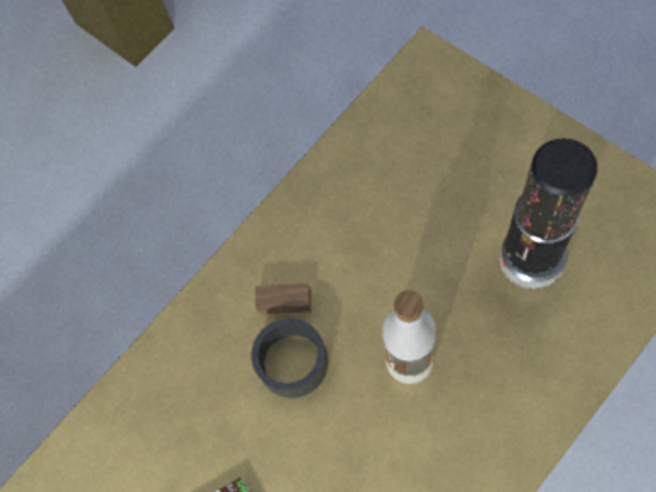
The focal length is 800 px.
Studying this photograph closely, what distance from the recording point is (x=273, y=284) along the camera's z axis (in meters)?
1.060

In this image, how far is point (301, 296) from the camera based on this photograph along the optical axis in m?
1.050

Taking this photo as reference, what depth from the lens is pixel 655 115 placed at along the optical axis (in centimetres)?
202.9

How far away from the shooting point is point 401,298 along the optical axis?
82.1 centimetres

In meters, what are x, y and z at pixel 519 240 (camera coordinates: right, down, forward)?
(0.229, -0.005, 0.956)

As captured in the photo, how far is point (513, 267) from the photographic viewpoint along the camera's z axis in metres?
1.028

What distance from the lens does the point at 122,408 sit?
1043 mm

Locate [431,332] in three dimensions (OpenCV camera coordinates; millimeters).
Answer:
(116, 97, 888)

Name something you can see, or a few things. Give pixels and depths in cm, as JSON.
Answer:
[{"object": "can", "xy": [557, 188], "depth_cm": 81.2}]

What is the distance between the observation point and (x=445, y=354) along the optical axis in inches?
40.47

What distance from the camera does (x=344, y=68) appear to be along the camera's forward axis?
7.145 ft
